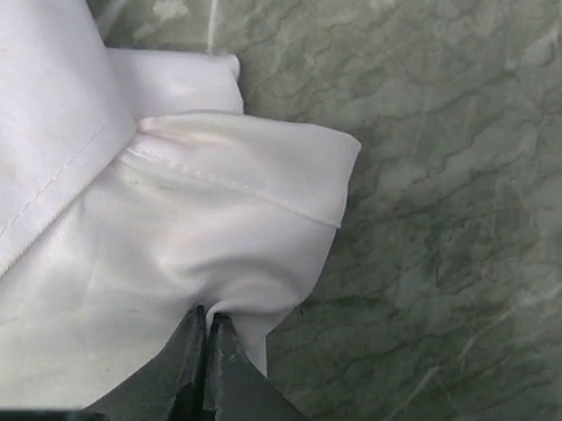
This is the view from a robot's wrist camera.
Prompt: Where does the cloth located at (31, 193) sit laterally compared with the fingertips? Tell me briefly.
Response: Roughly 1.6 inches to the left.

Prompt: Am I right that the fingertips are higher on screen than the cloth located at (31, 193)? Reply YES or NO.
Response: NO.

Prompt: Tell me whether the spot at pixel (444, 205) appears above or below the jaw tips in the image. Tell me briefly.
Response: In the image, the spot at pixel (444, 205) is above the jaw tips.

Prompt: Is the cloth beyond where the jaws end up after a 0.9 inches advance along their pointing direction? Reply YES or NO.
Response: NO

